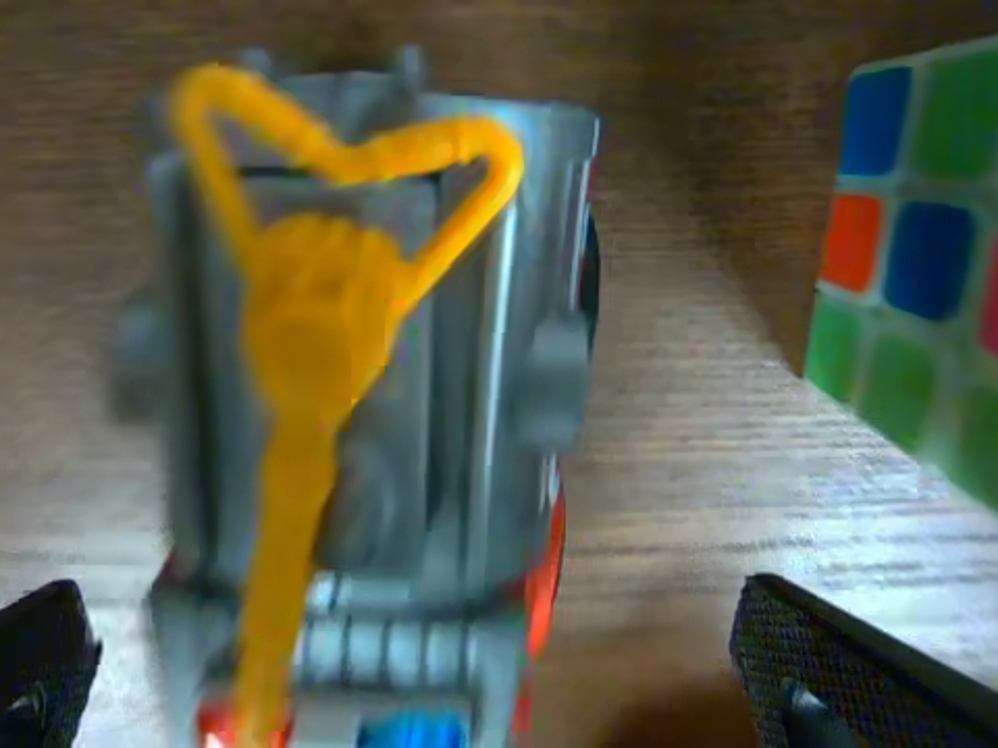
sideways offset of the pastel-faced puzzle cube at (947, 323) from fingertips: right: 69mm
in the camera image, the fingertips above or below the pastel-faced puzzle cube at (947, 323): below
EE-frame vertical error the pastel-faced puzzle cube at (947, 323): up: 40mm
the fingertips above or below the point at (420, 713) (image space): above
